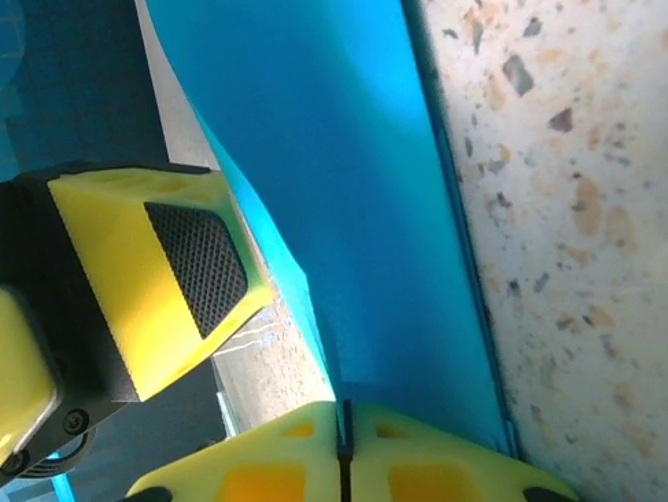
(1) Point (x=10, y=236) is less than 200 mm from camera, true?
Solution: yes
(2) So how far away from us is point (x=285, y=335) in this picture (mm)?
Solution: ~209 mm
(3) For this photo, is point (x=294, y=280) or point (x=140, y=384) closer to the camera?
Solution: point (x=294, y=280)
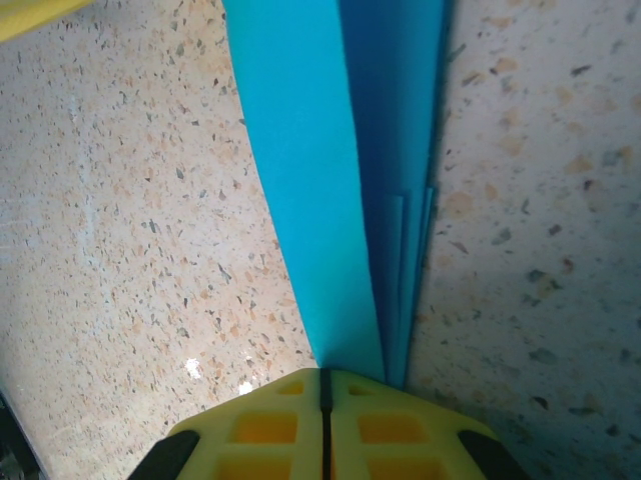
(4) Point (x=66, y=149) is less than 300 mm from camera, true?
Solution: yes
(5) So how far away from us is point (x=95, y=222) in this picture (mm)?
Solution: ~167 mm
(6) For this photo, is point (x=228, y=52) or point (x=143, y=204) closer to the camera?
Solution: point (x=228, y=52)
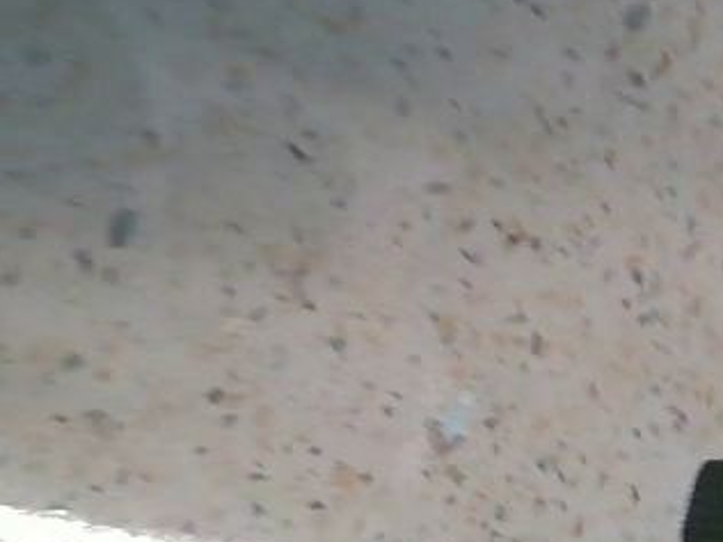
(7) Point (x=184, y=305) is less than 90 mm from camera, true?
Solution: no
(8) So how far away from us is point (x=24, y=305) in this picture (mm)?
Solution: ~116 mm
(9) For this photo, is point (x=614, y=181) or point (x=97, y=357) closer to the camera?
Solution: point (x=97, y=357)
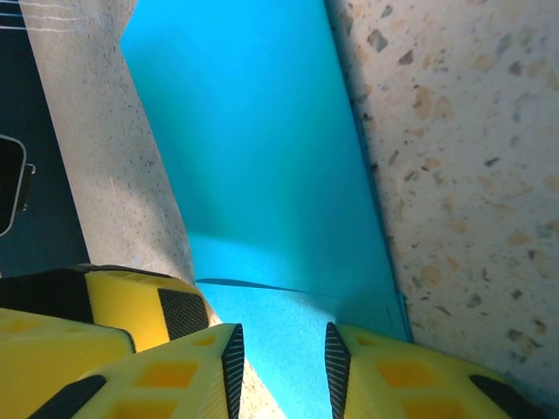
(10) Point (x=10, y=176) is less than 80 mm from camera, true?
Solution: no
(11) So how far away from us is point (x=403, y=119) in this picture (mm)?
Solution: ~66 mm
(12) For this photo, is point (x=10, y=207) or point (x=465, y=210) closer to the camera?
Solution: point (x=465, y=210)
